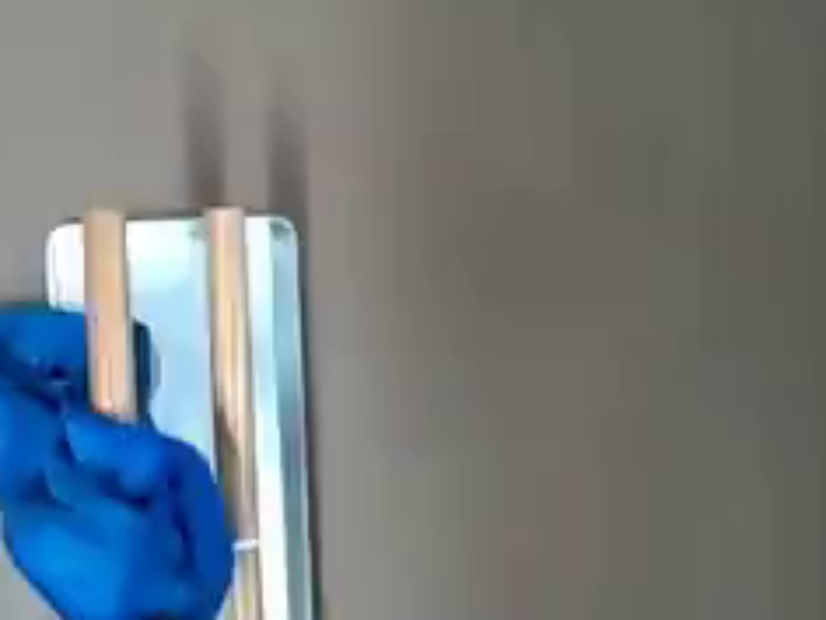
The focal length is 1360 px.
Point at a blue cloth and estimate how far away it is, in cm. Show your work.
Pixel: (117, 523)
Opposite edges: (4, 539), (145, 424)
Apparent size = √((145 − 4)² + (539 − 424)²) = 182 px
True size ≈ 6.3 cm
Depth = focal length × true size / apparent size = 1360 × 6.3 / 182 = 47.1 cm
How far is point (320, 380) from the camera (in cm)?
59.0
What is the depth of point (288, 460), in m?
0.589
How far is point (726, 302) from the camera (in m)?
0.593
